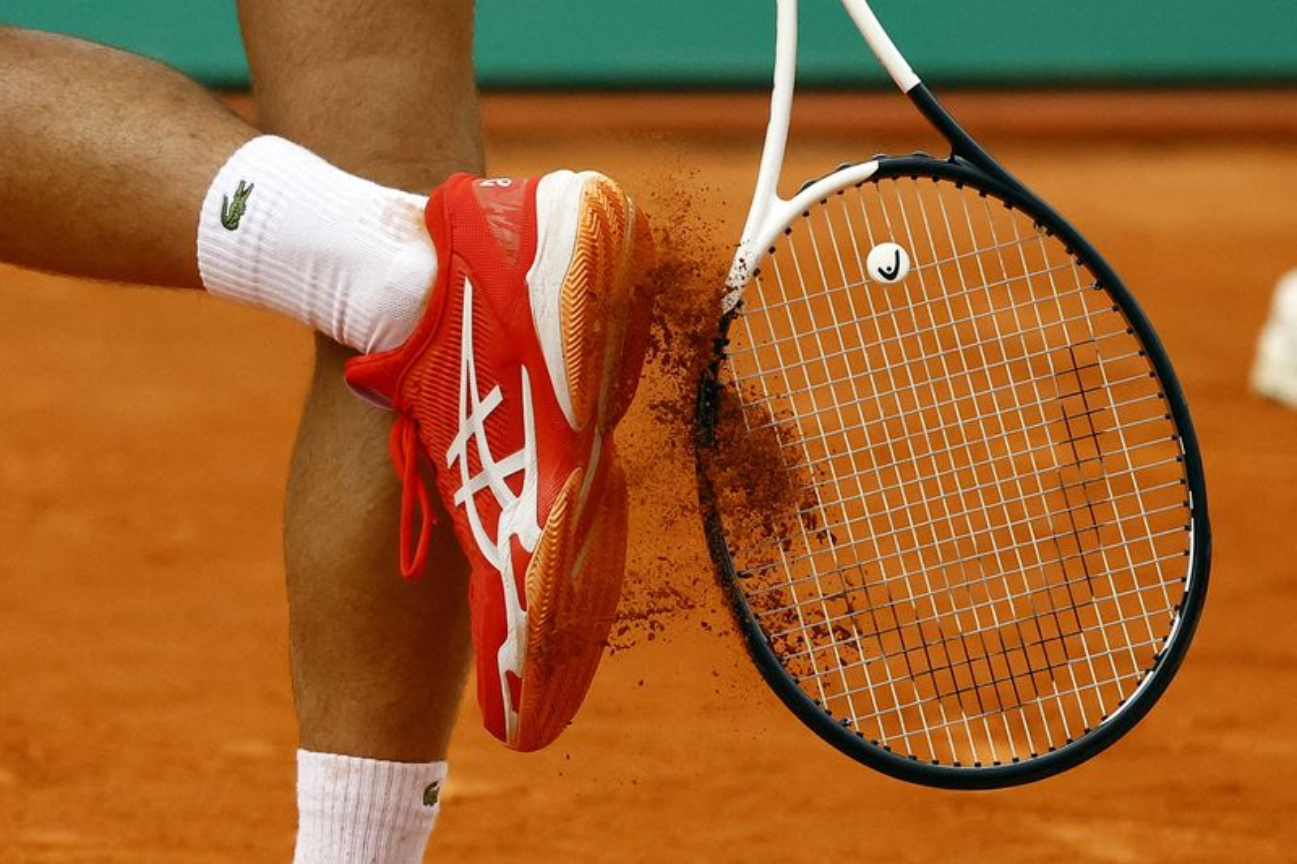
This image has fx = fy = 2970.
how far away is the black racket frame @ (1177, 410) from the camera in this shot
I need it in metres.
1.55
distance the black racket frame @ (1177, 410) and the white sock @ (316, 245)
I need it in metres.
0.47
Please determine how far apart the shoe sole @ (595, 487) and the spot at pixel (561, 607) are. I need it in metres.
0.06
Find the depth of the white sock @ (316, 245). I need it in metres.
1.38
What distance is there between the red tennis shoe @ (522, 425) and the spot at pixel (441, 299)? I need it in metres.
0.07
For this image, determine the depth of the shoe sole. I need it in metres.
1.41
